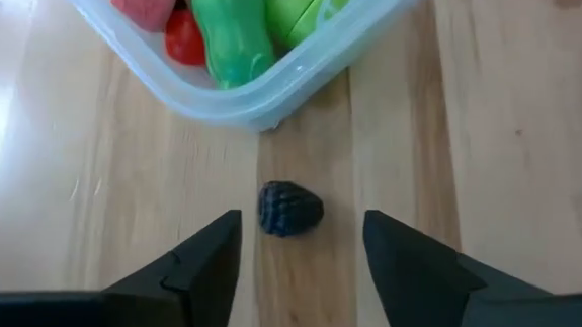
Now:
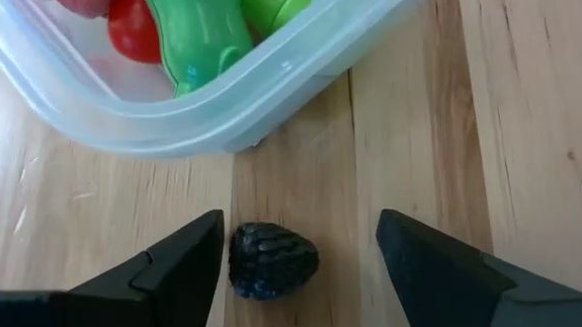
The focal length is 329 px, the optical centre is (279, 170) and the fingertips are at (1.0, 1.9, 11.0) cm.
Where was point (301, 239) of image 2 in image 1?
[310, 193]
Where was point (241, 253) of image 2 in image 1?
[266, 203]
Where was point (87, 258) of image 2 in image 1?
[150, 216]
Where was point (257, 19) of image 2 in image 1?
[277, 31]
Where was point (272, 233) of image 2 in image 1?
[289, 187]
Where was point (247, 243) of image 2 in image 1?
[270, 194]
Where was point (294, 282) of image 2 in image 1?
[304, 225]
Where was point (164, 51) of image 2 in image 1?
[209, 56]
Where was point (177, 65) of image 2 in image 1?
[219, 66]
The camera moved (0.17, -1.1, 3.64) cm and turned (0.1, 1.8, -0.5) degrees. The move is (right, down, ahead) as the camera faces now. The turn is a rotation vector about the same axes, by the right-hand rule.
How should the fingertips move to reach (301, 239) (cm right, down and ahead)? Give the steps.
Same point in image 1: (310, 193)
Lens distortion: small
With the camera's turn undone = (310, 193) rotated by (-0.1, -1.8, 0.5) degrees = (299, 194)
Shift in y = 194 - 239 = -45 px
Pixels from centre = 194 - 170 = 24 px
Depth = (focal length · move down - pixels from centre · move ahead) / shift = (329 · (-1.1) - 24 · 3.64) / (-45) = (-361.9 - 87.36) / (-45) = -449.26 / (-45) = 10.0 cm
Right of the camera = (x - centre x) · depth / focal length = (301 - 279) · 10.0 / 329 = 0.7 cm
Down from the camera = (y - centre y) · depth / focal length = (239 - 170) · 10.0 / 329 = 2.1 cm
From the fingertips = (right, down, depth) - fingertips = (0.7, 2.1, 10.0) - (1.0, 1.9, 11.0) = (-0.3, 0.2, -1.0) cm
Between the fingers? yes
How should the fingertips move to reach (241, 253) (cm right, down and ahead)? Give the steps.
Same point in image 1: (266, 203)
Lens distortion: small
With the camera's turn undone = (266, 203) rotated by (-0.1, -1.8, 0.5) degrees = (255, 203)
Shift in y = 203 - 253 = -50 px
Pixels from centre = 203 - 170 = 33 px
Depth = (focal length · move down - pixels from centre · move ahead) / shift = (329 · (-1.1) - 33 · 3.64) / (-50) = (-361.9 - 120.12) / (-50) = -482.02 / (-50) = 9.6 cm
Right of the camera = (x - centre x) · depth / focal length = (241 - 279) · 9.6 / 329 = -1.1 cm
Down from the camera = (y - centre y) · depth / focal length = (253 - 170) · 9.6 / 329 = 2.4 cm
From the fingertips = (right, down, depth) - fingertips = (-1.1, 2.4, 9.6) - (1.0, 1.9, 11.0) = (-2.1, 0.5, -1.4) cm
Between the fingers? maybe
